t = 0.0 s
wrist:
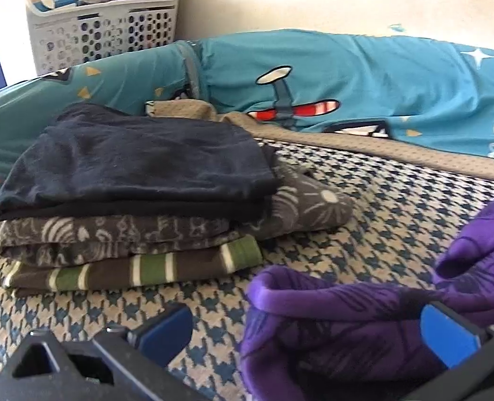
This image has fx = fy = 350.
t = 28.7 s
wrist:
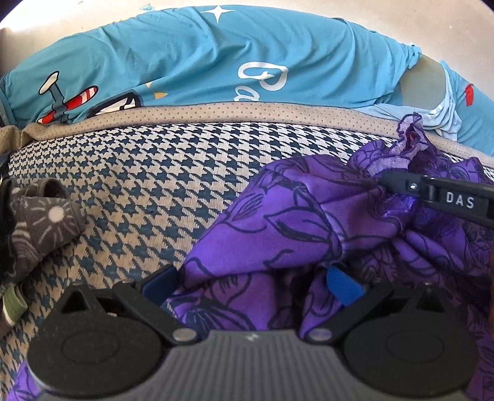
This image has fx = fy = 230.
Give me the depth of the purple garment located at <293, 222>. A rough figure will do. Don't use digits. Five inches.
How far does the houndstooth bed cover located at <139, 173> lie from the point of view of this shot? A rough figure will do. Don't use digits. Nine inches.
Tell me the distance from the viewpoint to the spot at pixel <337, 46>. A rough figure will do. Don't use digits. Eleven inches.
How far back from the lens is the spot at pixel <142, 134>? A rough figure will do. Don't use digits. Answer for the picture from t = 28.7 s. Eleven inches.
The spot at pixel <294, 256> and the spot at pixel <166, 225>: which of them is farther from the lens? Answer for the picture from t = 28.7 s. The spot at pixel <166, 225>.
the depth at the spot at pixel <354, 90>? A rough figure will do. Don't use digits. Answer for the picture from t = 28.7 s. Twelve inches.
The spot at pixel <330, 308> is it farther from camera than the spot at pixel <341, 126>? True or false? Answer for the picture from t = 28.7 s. False.
